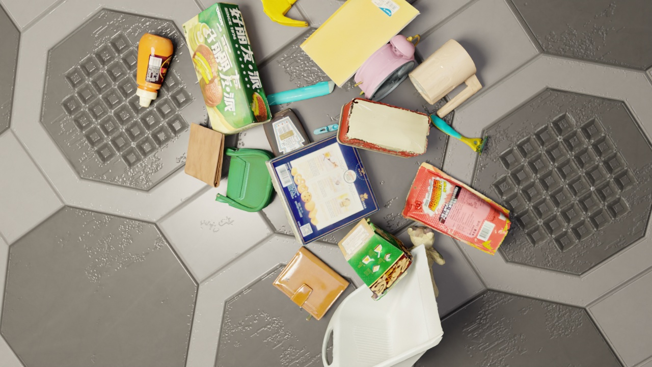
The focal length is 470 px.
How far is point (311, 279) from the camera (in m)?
0.991
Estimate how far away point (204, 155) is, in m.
0.956
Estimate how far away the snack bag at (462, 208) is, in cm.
95.2
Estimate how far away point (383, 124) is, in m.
0.874
